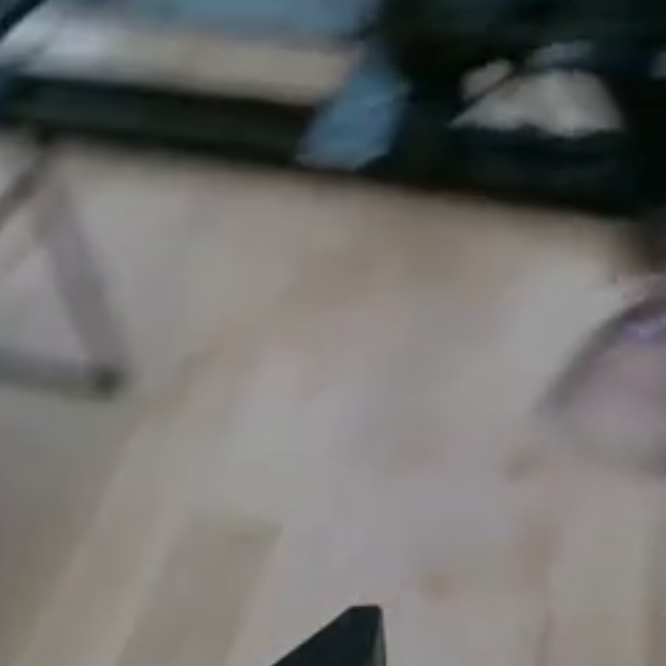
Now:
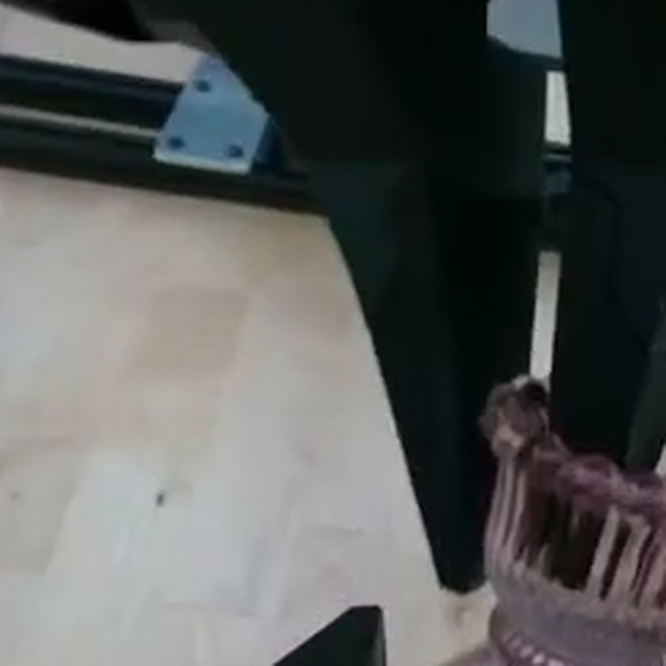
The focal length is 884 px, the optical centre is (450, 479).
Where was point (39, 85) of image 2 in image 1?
[228, 101]
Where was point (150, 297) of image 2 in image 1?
[307, 253]
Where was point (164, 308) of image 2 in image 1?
[316, 261]
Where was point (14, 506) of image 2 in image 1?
[212, 389]
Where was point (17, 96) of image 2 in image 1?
[212, 110]
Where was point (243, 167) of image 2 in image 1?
[377, 158]
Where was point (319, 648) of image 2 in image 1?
on the gripper
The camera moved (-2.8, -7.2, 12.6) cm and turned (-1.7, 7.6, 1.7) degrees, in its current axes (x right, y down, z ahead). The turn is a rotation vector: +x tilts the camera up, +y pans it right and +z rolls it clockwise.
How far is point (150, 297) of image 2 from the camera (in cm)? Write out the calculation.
Match in image 1: (307, 253)
Lens distortion: small
Corrected for the turn = (307, 253) rotated by (1.7, -7.6, -1.7) degrees = (174, 223)
Disparity in y = 223 - 297 = -74 px
Pixels from centre = 223 - 479 = -256 px
Depth = (focal length * move down - pixels from centre * move ahead) / disparity = (884 * (-7.2) - (-256) * 12.6) / (-74) = (-6364.8 - (-3225.6)) / (-74) = -3139.2 / (-74) = 42.4 cm
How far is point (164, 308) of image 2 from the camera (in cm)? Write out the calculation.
Match in image 1: (316, 261)
Lens distortion: small
Corrected for the turn = (316, 261) rotated by (1.7, -7.6, -1.7) degrees = (184, 232)
Disparity in y = 232 - 308 = -76 px
Pixels from centre = 232 - 479 = -247 px
Depth = (focal length * move down - pixels from centre * move ahead) / disparity = (884 * (-7.2) - (-247) * 12.6) / (-76) = (-6364.8 - (-3112.2)) / (-76) = -3252.6 / (-76) = 42.8 cm
